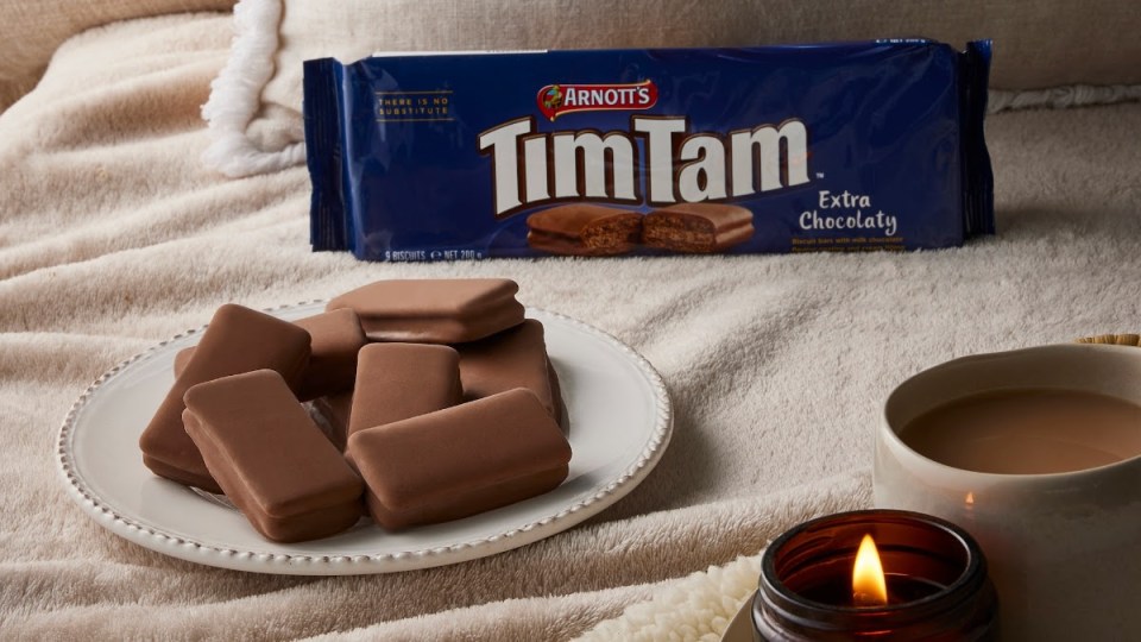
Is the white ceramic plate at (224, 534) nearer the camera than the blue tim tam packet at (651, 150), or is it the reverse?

the white ceramic plate

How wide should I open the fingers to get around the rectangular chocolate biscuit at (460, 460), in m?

0.031 m

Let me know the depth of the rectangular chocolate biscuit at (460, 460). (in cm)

58.4 cm

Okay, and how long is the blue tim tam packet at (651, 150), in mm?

255 mm

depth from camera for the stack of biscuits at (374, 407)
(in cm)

62.2 cm

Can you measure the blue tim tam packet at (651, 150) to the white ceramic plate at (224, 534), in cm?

26.3 cm

